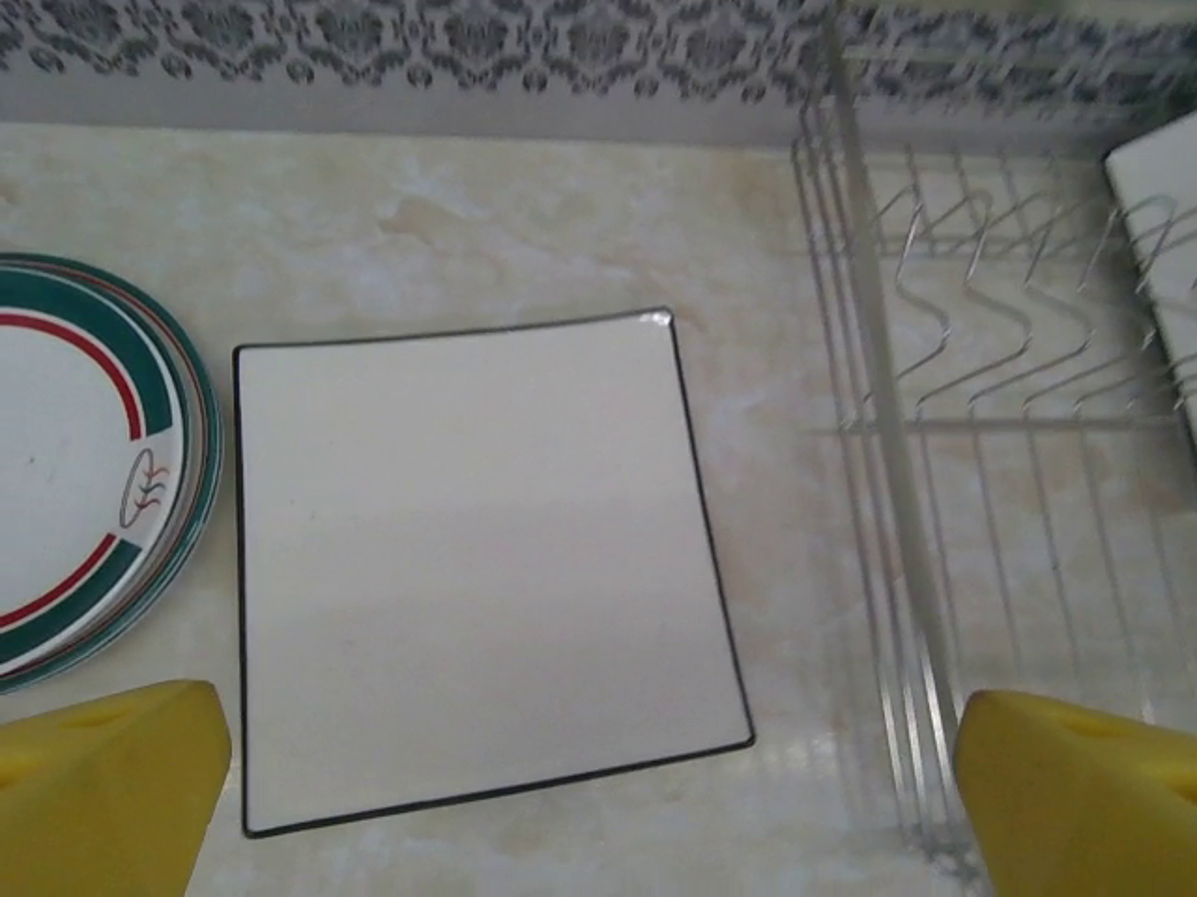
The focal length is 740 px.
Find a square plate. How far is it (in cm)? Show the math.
Position in the image: (477, 561)
Edge pixels: (242, 593), (704, 511)
Apparent span = sqrt((704 - 242)**2 + (593 - 511)**2) = 469 px
True span ~ 22.2 cm
Distance = focal length * true span / apparent span = 740 * 22.2 / 469 = 35.0 cm
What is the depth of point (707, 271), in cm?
41.2
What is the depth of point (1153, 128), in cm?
43.9
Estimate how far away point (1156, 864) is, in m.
0.063
